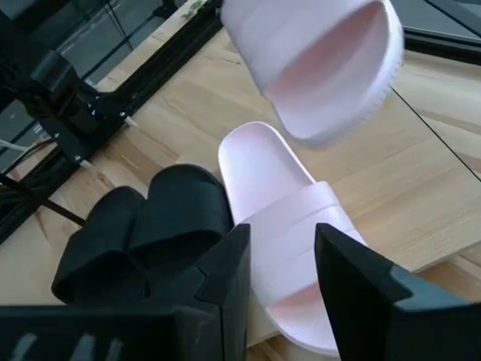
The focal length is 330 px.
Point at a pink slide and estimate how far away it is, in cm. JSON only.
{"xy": [320, 46], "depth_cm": 20.8}
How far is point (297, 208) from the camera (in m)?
0.259
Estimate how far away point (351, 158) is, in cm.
34.2
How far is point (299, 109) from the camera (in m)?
0.218
